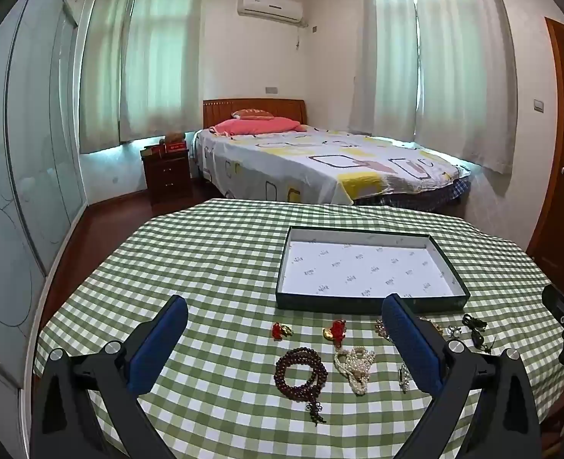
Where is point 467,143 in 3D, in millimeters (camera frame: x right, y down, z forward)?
(1367, -639, 1251)

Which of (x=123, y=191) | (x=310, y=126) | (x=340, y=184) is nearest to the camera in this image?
(x=340, y=184)

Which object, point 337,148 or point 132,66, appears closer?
point 337,148

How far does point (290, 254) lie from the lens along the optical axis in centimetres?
47.1

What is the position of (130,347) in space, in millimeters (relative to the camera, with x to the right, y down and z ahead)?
(-56, 43, 66)

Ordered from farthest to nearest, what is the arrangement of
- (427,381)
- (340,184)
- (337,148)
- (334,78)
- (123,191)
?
(334,78)
(123,191)
(337,148)
(340,184)
(427,381)

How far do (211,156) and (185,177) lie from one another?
49.0 cm

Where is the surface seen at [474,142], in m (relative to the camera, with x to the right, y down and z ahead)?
(1.418, -0.646, 1.219)

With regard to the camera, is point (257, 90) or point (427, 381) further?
point (257, 90)

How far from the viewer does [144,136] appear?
1933mm

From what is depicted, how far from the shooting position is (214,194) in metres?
2.216

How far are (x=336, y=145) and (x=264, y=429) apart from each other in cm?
147.5

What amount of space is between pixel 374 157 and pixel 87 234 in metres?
2.234

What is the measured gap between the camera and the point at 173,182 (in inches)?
81.19

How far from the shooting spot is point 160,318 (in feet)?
0.281

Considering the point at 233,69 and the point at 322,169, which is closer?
the point at 322,169

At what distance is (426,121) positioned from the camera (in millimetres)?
1515

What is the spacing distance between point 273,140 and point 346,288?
4.822ft

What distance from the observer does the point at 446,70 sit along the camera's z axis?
1.168m

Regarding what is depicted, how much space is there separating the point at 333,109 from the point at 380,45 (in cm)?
101.2

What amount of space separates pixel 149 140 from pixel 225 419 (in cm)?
254.7

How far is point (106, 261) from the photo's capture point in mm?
430

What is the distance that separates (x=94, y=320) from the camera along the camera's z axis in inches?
11.02
